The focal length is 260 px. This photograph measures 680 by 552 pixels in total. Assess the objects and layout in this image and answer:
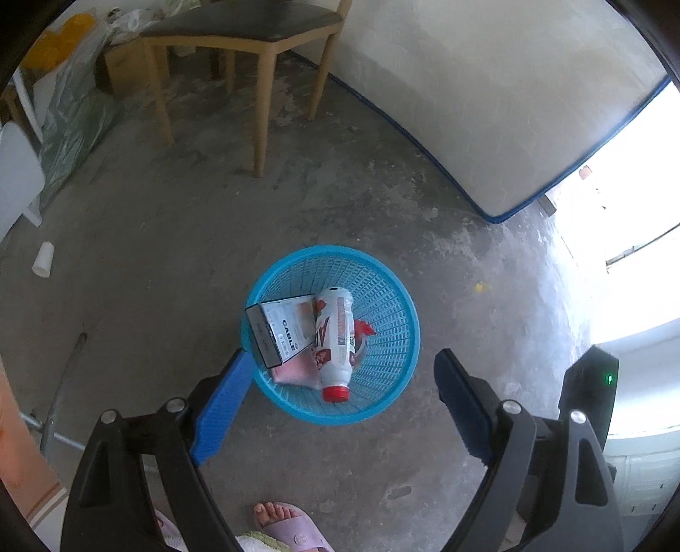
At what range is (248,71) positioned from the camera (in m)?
0.79

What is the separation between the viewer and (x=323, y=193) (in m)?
0.67

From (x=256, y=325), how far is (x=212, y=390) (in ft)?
0.75

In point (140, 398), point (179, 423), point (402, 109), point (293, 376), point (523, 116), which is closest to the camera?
point (179, 423)

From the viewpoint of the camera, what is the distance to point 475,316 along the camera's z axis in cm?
68.1

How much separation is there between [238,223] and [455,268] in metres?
0.61

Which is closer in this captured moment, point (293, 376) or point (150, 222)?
point (293, 376)

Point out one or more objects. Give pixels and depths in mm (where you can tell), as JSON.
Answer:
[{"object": "grey cable box", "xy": [282, 329]}, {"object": "white mattress", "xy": [488, 106], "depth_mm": 549}, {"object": "red cap", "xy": [335, 394], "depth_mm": 357}, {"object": "wooden chair", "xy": [263, 85], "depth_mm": 365}, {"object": "small white cup", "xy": [44, 258]}, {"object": "blue mesh basket", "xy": [395, 292]}]

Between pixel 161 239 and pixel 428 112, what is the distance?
0.90 metres

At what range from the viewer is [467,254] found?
74.3cm

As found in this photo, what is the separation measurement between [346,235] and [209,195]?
0.38m

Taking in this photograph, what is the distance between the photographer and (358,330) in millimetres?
475

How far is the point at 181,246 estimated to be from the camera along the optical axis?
53.0 centimetres

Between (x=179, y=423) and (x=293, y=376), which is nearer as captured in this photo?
(x=179, y=423)

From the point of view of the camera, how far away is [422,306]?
2.109 feet

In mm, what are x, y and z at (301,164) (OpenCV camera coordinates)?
(-110, -347, 684)

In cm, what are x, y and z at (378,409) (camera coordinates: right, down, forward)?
(5.3, 17.2, 33.0)

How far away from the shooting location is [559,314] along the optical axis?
2.686ft
